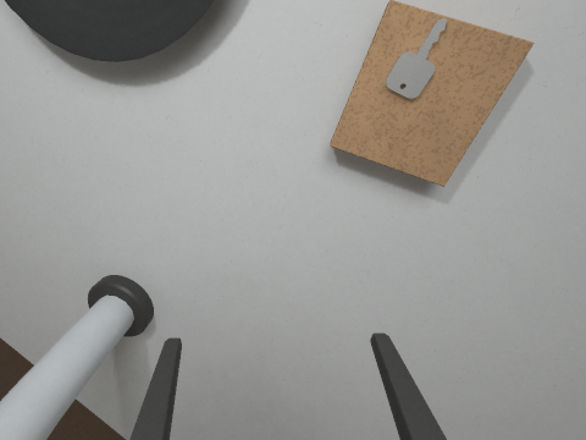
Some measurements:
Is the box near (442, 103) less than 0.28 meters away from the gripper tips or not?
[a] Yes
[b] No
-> a
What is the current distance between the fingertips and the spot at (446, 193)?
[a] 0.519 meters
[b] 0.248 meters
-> b
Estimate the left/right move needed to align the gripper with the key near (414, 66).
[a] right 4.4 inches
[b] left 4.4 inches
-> a
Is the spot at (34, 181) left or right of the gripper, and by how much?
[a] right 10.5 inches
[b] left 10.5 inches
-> b
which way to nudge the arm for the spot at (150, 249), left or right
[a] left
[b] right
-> a
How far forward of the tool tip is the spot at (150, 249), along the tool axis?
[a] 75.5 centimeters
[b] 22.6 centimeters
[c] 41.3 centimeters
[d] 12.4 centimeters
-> b
